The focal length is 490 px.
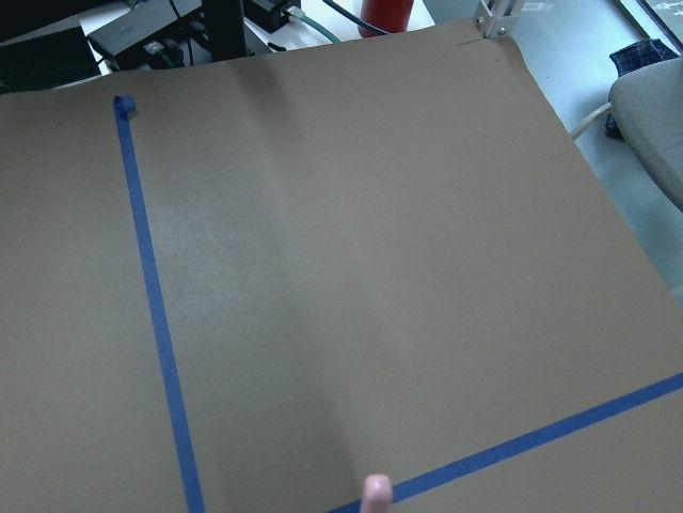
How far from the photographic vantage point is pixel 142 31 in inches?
20.90

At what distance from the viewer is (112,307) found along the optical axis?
0.36m

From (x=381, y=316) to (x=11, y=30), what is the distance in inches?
15.52

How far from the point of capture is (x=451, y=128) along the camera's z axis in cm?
46.3

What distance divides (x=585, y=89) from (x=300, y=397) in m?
1.75

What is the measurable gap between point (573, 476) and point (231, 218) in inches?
12.41

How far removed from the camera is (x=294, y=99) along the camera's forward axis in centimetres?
46.0

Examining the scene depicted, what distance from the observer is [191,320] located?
14.23 inches

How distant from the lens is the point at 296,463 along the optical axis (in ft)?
1.07

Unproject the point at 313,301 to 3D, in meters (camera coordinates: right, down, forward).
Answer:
(-0.023, 0.036, 0.376)

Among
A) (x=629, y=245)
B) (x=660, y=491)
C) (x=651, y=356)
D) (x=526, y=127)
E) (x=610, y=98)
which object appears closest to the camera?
(x=660, y=491)

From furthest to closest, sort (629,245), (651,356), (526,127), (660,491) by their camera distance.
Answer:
(526,127)
(629,245)
(651,356)
(660,491)

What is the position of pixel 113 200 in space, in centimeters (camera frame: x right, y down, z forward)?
(-18.4, -4.4, 39.7)

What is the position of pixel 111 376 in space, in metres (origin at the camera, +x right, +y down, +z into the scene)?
(-0.159, 0.084, 0.339)

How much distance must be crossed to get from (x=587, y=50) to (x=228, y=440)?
1955 mm

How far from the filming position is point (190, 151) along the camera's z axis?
42.5cm

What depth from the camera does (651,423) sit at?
1.183ft

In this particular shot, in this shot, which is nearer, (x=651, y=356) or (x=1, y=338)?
(x=1, y=338)

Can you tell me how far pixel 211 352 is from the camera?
0.35m

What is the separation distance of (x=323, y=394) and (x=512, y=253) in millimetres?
195

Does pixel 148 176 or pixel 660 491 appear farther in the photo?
pixel 148 176

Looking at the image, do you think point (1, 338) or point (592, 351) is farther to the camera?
point (592, 351)

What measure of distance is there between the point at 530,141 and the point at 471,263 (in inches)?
5.84
